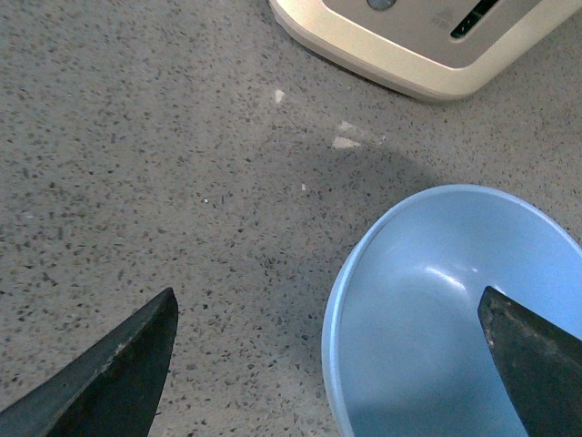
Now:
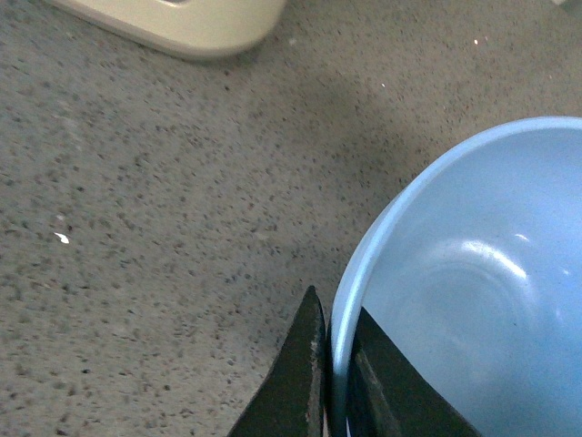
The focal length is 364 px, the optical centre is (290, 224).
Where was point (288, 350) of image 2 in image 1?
on the gripper
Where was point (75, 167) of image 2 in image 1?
[366, 180]
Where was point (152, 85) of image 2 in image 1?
[401, 120]
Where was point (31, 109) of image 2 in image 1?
[336, 140]
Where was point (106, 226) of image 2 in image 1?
hidden
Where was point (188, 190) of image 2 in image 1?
hidden
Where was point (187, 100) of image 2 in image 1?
[423, 130]
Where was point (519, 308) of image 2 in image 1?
out of view
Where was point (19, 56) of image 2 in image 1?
[325, 105]
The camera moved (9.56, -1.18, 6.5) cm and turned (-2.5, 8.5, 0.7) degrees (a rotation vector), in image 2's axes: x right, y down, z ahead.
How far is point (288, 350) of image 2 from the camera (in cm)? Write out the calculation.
Same point in image 1: it moves with the camera, so can't triangulate
Estimated depth ≈ 7.4 cm
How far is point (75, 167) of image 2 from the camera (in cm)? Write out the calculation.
Same point in image 1: (366, 180)
Lens distortion: small
With the camera's turn undone = (366, 180) rotated by (2.5, -8.5, -0.7) degrees = (311, 164)
Shift in x = 311 − 75 = 236 px
Pixels from centre = 311 − 290 = 21 px
Depth = (focal length × move right − pixels from centre × move ahead) ÷ shift = (364 × 9.56 − 21 × 6.5) ÷ 236 = (3479.84 − 136.5) ÷ 236 = 3343.34 ÷ 236 = 14.2 cm
